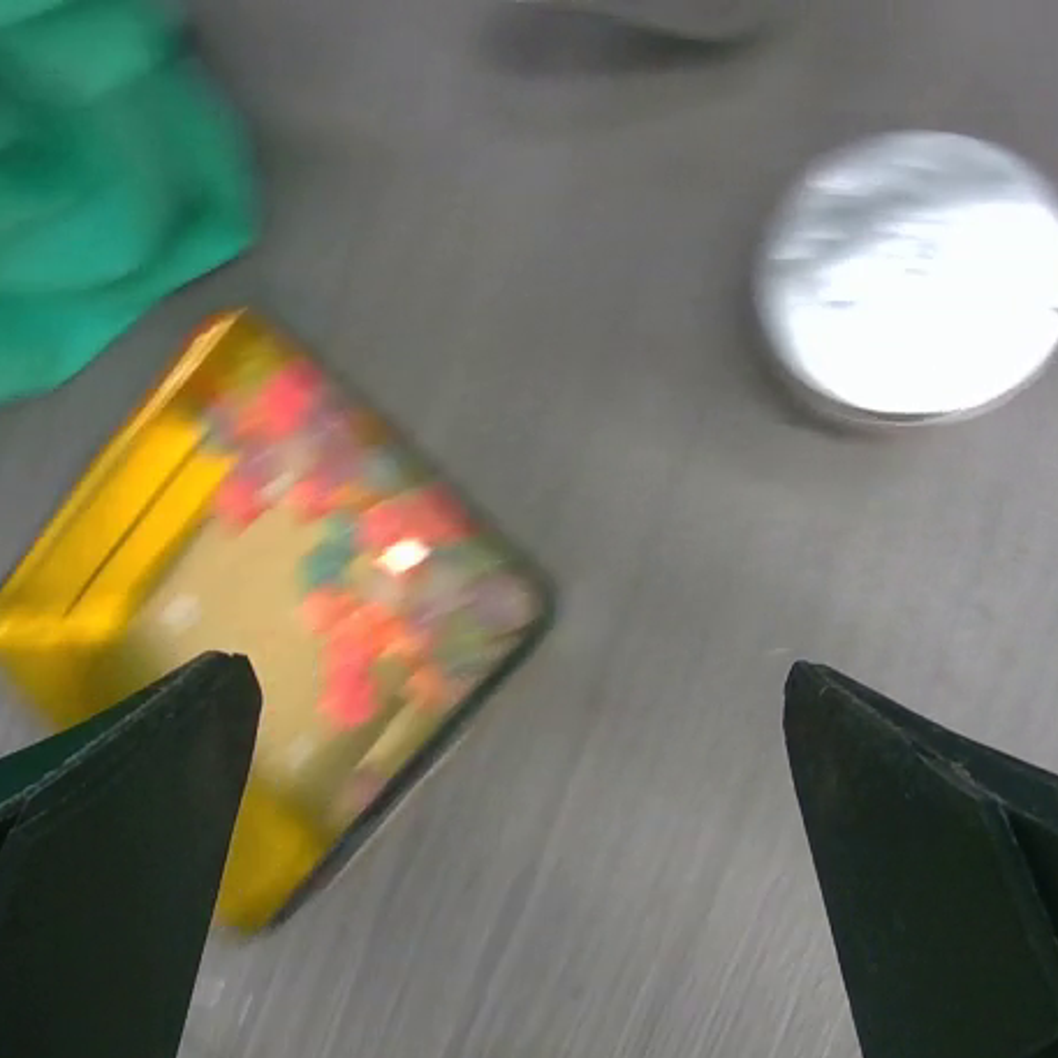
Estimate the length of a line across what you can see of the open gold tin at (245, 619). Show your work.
Real span ~ 17.8 cm
Endpoints: (84, 473), (420, 778)
Span in the image = sqrt((420 - 84)**2 + (778 - 473)**2) = 454 px
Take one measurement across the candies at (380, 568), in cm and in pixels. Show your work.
Real span ~ 15.1 cm
Endpoints: (284, 364), (448, 710)
Span in the image = sqrt((448 - 284)**2 + (710 - 364)**2) = 383 px
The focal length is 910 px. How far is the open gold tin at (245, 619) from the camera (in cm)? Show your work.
Distance = focal length * real span / span in the image = 910 * 17.8 / 454 = 35.7 cm
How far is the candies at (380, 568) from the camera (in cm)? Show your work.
Distance = focal length * real span / span in the image = 910 * 15.1 / 383 = 35.9 cm
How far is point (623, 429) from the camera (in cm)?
34.6
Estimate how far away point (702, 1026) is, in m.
0.335
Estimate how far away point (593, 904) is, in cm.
34.6
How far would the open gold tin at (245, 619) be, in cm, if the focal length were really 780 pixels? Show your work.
Distance = focal length * real span / span in the image = 780 * 17.8 / 454 = 30.6 cm
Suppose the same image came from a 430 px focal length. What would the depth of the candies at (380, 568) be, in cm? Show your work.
Distance = focal length * real span / span in the image = 430 * 15.1 / 383 = 17.0 cm
